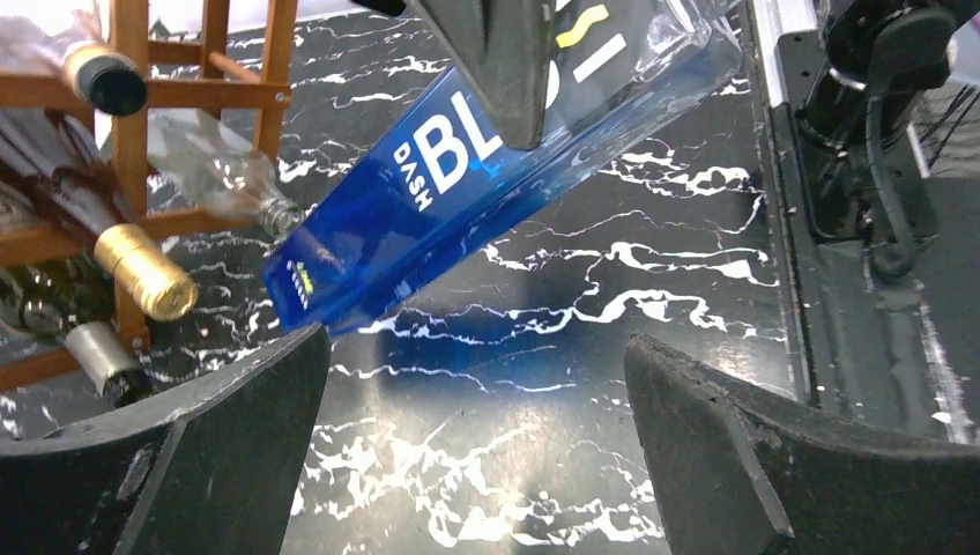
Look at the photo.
<question>If the wrist rolled 180 degrees so the camera is upside down, would the corked wine bottle near (56, 170) show up to the left or right of the blue bottle near (440, 190)?</question>
<answer>Right</answer>
<question>If the camera faces along -z, as in OpenGL, which would have the larger z coordinate, the blue bottle near (440, 190) or the corked wine bottle near (56, 170)?</question>
<answer>The blue bottle</answer>
<question>Under the rule 'ignore the blue bottle near (440, 190) unless it is the farther of it and the corked wine bottle near (56, 170) from the lens', is the blue bottle near (440, 190) ignored?</question>
<answer>Yes</answer>
<question>Which is nearer the left edge of the frame, the corked wine bottle near (56, 170) or the blue bottle near (440, 190)?</question>
<answer>The corked wine bottle</answer>
